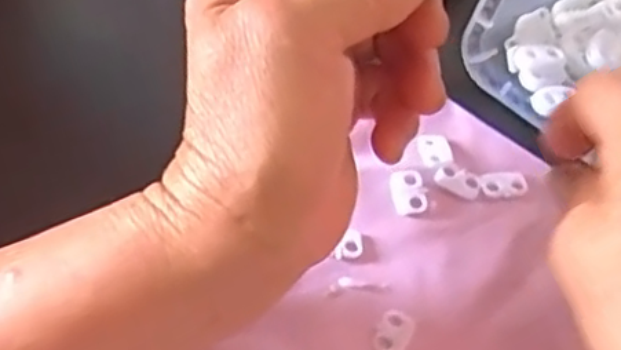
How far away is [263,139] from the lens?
0.765 ft

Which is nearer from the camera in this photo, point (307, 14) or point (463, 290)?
point (307, 14)

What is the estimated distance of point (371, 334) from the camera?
11.84 inches

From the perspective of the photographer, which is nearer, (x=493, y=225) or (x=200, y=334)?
(x=200, y=334)

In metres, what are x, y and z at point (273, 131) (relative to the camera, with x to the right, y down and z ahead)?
(-0.010, -0.012, 0.233)

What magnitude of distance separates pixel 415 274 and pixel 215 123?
0.117 metres

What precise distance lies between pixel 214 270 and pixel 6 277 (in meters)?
0.063

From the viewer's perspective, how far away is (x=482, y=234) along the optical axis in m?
0.332

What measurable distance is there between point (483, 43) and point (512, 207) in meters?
0.079

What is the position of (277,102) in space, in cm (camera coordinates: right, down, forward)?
(-0.9, -2.0, 23.2)

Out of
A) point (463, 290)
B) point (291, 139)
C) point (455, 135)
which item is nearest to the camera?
point (291, 139)

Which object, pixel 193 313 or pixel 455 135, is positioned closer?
pixel 193 313

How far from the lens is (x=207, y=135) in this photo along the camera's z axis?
242 millimetres

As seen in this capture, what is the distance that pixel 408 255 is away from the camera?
32.4cm

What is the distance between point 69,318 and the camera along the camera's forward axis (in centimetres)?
23.8

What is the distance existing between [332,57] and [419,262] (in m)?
0.113

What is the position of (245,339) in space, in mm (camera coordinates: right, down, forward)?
(-23, 57, 293)

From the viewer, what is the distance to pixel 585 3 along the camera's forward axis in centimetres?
39.6

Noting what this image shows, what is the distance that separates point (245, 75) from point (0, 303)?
3.84 inches

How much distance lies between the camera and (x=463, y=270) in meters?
0.322

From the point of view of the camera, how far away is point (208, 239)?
237mm

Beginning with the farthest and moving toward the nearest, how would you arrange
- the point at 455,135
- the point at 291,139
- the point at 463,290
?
the point at 455,135, the point at 463,290, the point at 291,139

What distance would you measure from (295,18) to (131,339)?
4.12 inches
